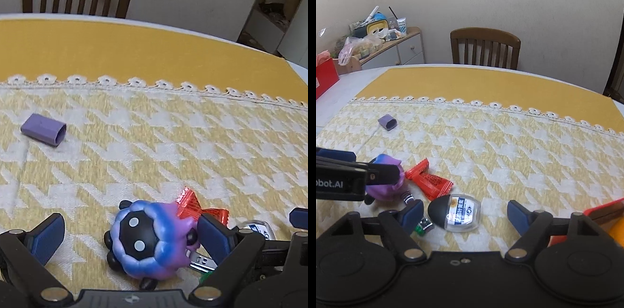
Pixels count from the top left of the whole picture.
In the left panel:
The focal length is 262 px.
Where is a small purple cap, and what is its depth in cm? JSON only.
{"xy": [44, 129], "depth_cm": 21.5}
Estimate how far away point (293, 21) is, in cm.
193.9
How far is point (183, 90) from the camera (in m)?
0.315
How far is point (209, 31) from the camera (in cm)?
116.9
